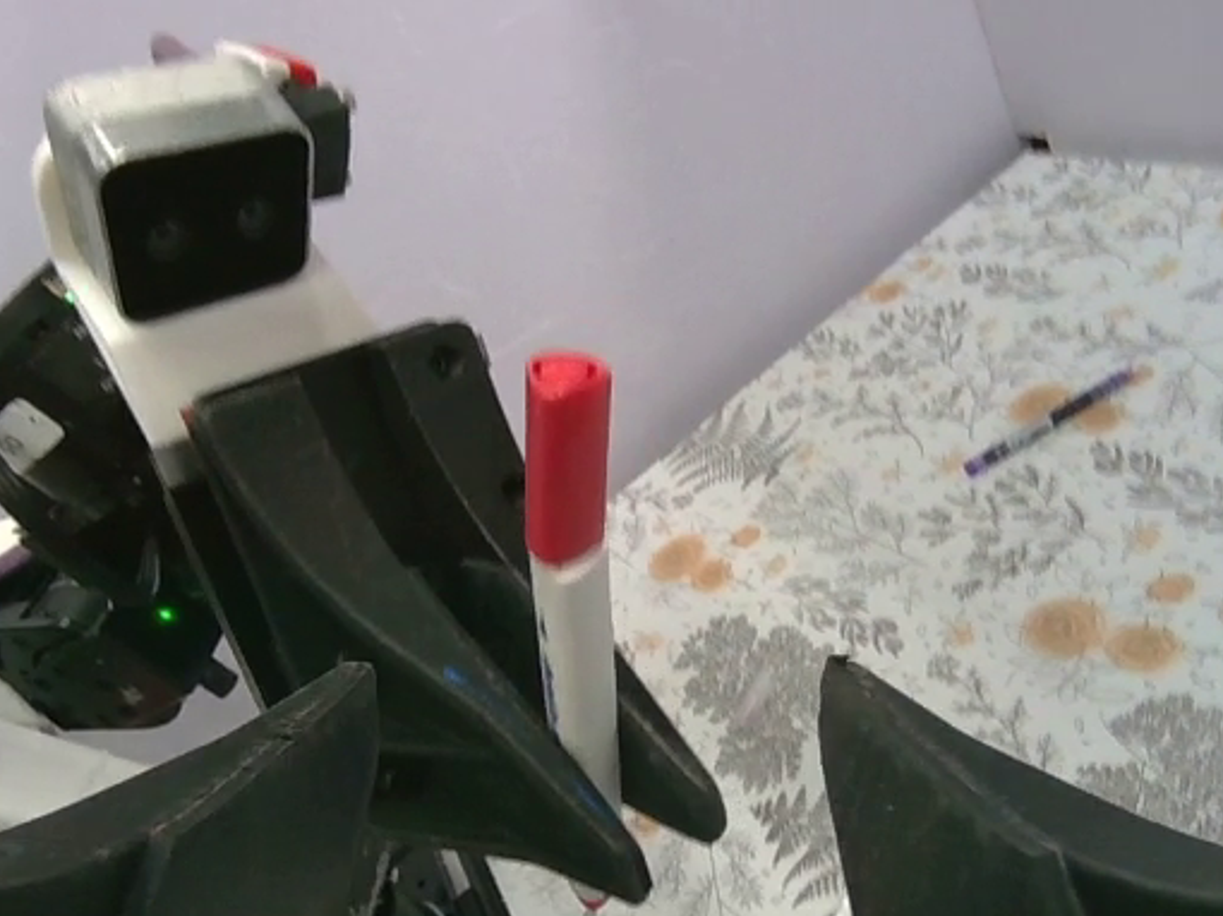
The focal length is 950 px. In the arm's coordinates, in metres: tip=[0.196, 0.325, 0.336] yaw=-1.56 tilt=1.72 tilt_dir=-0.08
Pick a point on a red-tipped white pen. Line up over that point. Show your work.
Red-tipped white pen: pixel (567, 384)
Spot straight below the gripper: (720, 817)
Error right in the image ≈ 0.022 m, after correcting for the viewing angle (in raw pixels, the point is left of the landing spot)
Error up in the image ≈ 0.010 m
Image right, in the arm's axes = (cos(yaw), sin(yaw)) = (cos(-1.56), sin(-1.56)) = (0.011, -1.000)
Image up, in the arm's axes = (-sin(yaw), cos(yaw)) = (1.000, 0.011)
Move = error right · image right + error up · image up = 0.022 · (0.011, -1.000) + 0.010 · (1.000, 0.011) = (0.010, -0.022) m
Goal = tip + move = (0.196, 0.325) + (0.010, -0.022) = (0.206, 0.303) m
Length of the move = √(0.010² + (-0.022)²) = 0.024 m
Lined up already (within 0.02 m)? 0.024 ≥ 0.02, so no
